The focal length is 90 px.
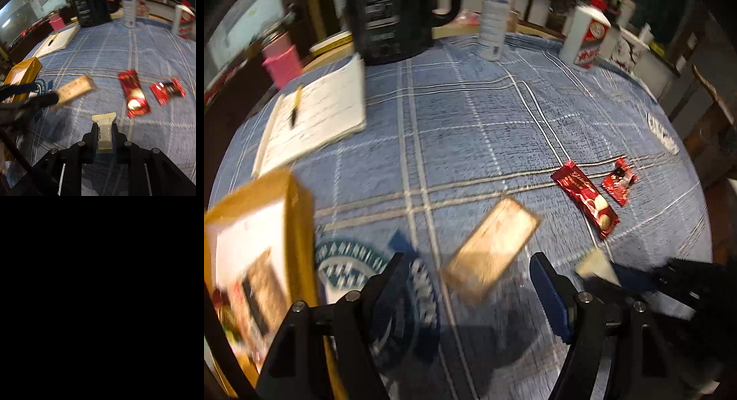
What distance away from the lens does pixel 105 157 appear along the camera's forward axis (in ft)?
0.360

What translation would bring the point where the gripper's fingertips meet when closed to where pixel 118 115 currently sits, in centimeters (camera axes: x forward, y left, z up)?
(0.5, -2.0, 1.6)

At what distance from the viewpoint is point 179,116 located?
0.344 ft

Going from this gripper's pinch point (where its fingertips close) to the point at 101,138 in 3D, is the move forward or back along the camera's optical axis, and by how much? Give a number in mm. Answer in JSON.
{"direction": "back", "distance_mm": 26}

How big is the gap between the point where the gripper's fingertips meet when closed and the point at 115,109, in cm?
3.0

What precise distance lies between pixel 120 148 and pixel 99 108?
8.1 cm

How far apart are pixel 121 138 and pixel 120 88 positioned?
3.53 inches

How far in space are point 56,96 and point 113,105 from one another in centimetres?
8.4

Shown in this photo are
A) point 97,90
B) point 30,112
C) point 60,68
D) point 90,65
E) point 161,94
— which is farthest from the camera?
point 60,68

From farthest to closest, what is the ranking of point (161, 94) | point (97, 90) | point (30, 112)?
point (97, 90)
point (161, 94)
point (30, 112)

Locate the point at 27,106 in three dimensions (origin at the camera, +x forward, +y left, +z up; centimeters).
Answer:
(7.1, 7.0, -0.7)

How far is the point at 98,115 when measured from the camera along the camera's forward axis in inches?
5.24

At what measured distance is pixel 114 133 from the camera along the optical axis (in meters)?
0.090

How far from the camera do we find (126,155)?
6.3 cm

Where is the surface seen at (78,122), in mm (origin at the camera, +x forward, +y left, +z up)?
(142, 32, -38)

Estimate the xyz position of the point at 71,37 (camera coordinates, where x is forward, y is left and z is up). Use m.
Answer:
(0.276, 0.100, 0.221)

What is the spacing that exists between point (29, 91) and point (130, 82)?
18.6 cm

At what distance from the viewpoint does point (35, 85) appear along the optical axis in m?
0.151

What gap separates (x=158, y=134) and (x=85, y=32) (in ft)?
1.248

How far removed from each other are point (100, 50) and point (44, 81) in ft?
0.534

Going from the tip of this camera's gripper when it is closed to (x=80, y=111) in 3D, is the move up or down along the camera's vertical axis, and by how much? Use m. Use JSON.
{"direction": "up", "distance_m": 0.020}

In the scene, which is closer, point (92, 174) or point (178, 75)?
point (92, 174)

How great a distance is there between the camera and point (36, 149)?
0.441 ft

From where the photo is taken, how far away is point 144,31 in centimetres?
22.4

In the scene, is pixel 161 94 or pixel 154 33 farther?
pixel 154 33

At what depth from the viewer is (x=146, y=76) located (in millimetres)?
149

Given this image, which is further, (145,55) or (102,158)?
(145,55)
